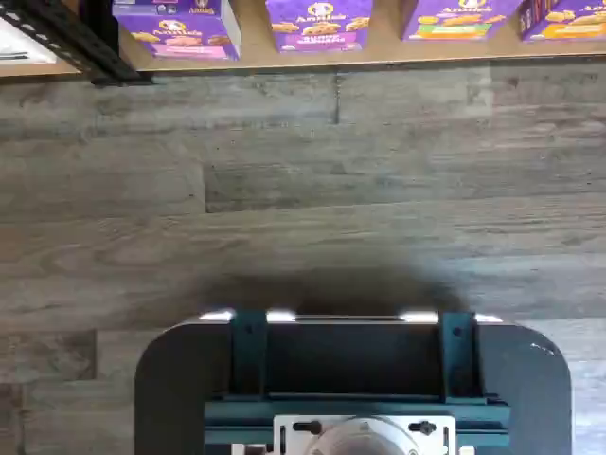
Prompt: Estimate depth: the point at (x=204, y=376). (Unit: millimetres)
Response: Approx. 648 mm

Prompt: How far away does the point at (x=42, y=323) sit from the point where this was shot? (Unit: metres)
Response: Approx. 1.001 m

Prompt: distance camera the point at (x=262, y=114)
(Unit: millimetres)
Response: Approx. 995 mm

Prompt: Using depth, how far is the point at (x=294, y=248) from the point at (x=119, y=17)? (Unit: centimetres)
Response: Approx. 44.9 cm

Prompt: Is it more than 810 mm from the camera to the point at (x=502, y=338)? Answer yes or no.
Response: No

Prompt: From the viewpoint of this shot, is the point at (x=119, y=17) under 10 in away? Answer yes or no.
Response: No

